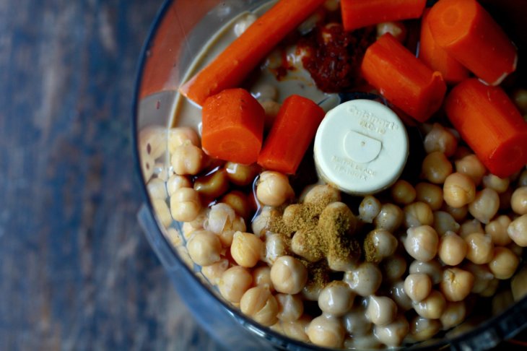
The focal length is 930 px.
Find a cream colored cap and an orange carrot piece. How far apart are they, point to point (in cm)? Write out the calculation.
Cream colored cap: pixel (361, 147), depth ≈ 35.4 cm
Orange carrot piece: pixel (403, 78), depth ≈ 36.7 cm
Offset across the image ≈ 3.3 cm
Depth offset = 36.7 - 35.4 = 1.3 cm
Distance = √(offset across the image² + depth offset²) = √(3.3² + 1.3²) = 3.5 cm
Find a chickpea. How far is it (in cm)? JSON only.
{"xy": [326, 331], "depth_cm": 34.7}
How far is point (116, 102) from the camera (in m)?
0.48
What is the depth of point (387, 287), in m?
0.36
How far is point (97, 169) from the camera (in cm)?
47.9
